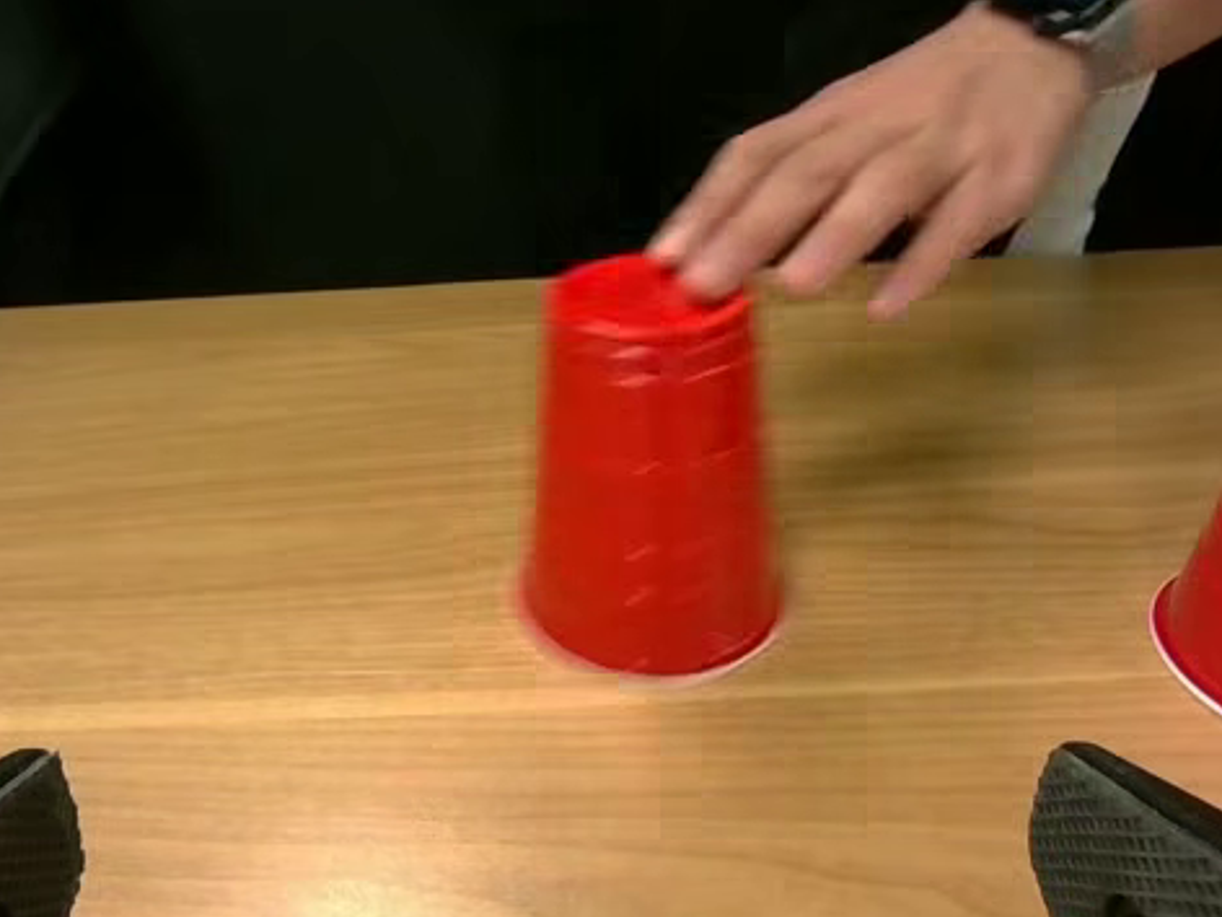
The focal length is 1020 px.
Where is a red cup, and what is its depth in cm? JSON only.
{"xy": [648, 571], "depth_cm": 30.7}
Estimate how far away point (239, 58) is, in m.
0.614
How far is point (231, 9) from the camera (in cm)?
60.1
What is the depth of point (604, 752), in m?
0.300
